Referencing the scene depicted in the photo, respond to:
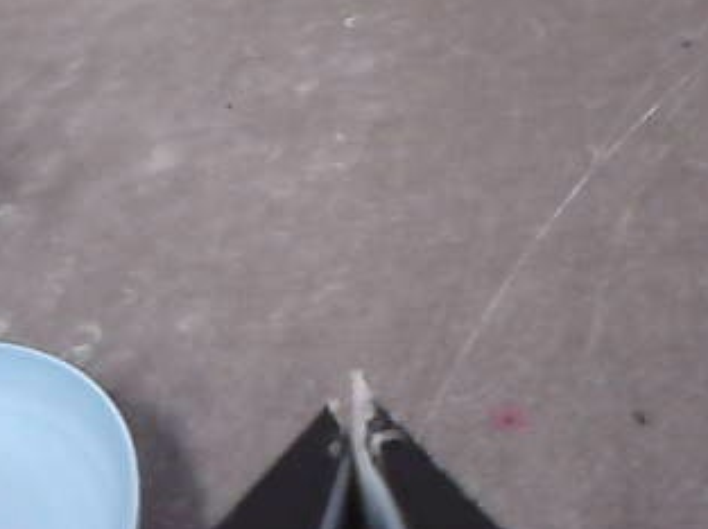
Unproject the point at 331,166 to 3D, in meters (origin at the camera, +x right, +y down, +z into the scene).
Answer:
(-0.010, -0.043, 0.443)

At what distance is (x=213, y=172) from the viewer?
459 millimetres

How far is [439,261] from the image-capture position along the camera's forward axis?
370 mm

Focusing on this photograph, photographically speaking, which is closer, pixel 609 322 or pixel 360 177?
pixel 609 322

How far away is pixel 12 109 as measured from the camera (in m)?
0.561

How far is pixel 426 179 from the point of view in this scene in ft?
1.375

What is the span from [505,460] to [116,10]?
48.5cm

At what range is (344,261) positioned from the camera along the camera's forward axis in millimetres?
381

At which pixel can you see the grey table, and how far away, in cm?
(564, 145), 42.1 cm

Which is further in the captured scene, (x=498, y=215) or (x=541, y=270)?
(x=498, y=215)

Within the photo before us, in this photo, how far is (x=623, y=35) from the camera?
1.632 ft

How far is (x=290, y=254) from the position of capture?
39.3 cm

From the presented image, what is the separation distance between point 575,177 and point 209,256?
0.484ft

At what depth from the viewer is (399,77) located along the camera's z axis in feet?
1.660

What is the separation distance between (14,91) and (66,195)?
0.491 ft

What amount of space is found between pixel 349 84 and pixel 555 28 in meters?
0.111

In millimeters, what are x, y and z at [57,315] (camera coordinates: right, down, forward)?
(-112, 19, 388)

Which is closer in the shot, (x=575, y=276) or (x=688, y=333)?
(x=688, y=333)
